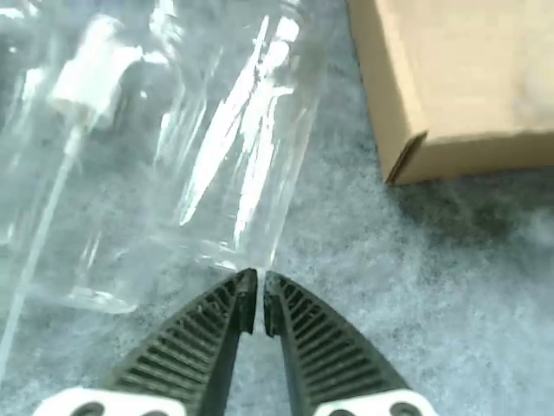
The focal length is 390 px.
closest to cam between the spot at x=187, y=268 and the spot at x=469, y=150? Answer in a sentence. The spot at x=469, y=150 is the nearer one.
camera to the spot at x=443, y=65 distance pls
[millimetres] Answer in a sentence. I'd say 166 millimetres.
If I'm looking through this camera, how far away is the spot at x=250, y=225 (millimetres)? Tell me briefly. Close to 153 millimetres.
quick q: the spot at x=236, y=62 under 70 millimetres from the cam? no
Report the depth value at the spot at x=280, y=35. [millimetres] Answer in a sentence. It's 173 millimetres away.
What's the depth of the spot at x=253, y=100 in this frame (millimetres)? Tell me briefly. 166 millimetres from the camera.
